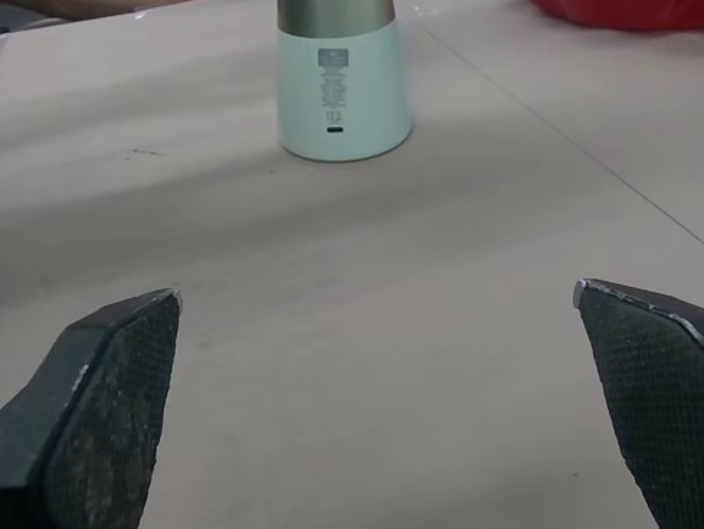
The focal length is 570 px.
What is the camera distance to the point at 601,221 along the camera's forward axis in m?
0.264

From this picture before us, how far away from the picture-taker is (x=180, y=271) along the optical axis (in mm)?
248

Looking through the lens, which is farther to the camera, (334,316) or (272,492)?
(334,316)

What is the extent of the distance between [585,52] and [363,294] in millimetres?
309

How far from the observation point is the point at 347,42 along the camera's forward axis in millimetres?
291

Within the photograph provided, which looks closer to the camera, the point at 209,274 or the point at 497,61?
the point at 209,274

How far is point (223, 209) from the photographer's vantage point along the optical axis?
0.937 ft

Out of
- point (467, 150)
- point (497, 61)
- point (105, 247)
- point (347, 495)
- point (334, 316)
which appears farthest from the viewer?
point (497, 61)

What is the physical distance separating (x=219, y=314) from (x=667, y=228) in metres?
0.199

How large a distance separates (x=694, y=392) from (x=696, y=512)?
0.049 ft

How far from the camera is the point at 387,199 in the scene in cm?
28.6

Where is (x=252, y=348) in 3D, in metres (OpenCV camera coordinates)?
(-0.037, 0.031, 0.212)

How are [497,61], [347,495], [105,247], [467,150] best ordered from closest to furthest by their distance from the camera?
[347,495], [105,247], [467,150], [497,61]

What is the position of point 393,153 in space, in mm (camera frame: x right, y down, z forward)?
(23, -62, 321)

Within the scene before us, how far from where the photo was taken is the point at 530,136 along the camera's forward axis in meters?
0.330

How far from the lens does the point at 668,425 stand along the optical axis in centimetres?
7.7

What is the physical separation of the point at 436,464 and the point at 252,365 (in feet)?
0.242

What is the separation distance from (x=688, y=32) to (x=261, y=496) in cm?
47.4

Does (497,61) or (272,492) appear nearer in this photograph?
(272,492)

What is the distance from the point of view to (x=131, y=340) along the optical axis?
0.253 ft

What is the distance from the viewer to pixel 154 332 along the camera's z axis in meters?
0.086

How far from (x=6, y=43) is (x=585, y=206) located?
0.559m

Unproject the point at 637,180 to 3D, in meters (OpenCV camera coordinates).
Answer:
(0.143, -0.042, 0.290)
